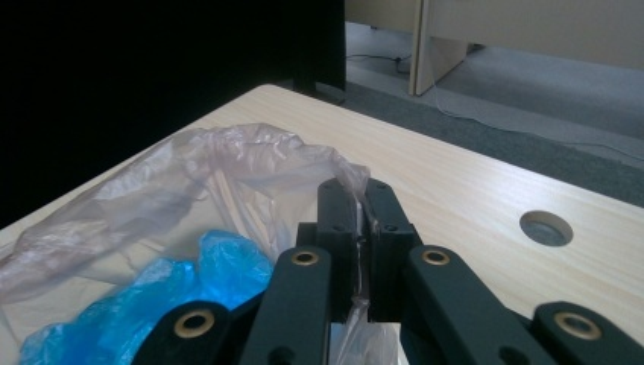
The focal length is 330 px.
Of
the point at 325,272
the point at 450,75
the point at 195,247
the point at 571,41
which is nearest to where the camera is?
the point at 325,272

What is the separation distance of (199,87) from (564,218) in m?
1.234

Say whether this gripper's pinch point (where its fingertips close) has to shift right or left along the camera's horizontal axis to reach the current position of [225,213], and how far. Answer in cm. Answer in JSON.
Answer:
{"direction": "left", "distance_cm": 6.2}

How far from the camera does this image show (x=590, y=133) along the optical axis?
4.725ft

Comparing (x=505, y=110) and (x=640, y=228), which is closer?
(x=640, y=228)

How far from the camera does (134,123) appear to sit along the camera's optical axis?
3.771 ft

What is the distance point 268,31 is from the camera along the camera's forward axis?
4.567ft

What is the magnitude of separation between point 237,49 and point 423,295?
1.416 m

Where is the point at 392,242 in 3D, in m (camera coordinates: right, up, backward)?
(0.017, -0.014, -0.077)

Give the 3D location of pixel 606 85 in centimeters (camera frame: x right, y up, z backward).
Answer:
(147.6, 49.9, -169.6)

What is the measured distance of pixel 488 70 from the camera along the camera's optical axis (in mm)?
1925

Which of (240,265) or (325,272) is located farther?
(240,265)

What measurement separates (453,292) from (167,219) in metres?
0.161

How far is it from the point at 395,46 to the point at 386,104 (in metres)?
0.752

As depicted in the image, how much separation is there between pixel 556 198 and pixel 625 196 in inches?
44.50

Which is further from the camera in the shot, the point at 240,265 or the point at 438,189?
the point at 438,189

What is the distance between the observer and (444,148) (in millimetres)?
467

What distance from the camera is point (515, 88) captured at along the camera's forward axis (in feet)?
5.750

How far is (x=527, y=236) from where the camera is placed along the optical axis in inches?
13.65

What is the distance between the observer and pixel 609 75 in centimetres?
176.5

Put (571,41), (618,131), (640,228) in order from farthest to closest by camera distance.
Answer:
(618,131) → (571,41) → (640,228)

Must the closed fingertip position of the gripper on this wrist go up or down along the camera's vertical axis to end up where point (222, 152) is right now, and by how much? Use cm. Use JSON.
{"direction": "up", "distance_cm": 2.2}

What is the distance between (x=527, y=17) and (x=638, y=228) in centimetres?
125.8

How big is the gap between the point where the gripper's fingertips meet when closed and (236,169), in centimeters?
7.9

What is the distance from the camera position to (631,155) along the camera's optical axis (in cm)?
131.6

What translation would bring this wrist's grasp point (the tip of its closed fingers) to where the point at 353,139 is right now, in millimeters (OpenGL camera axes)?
(39, 72, -393)

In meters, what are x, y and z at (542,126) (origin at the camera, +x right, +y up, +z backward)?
(1.012, 0.253, -1.498)
